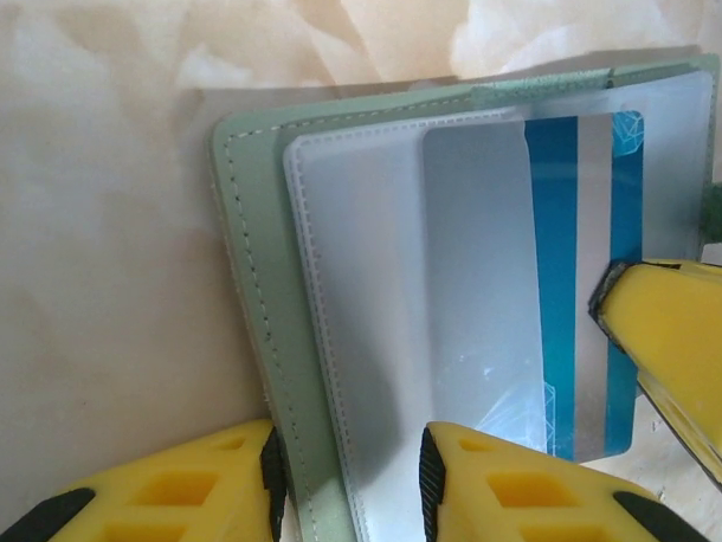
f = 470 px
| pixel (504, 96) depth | 0.10 m |
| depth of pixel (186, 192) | 0.08 m |
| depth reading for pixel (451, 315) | 0.10 m |
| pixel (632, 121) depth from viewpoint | 0.11 m |
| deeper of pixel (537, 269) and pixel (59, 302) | pixel (537, 269) |
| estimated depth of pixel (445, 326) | 0.10 m |
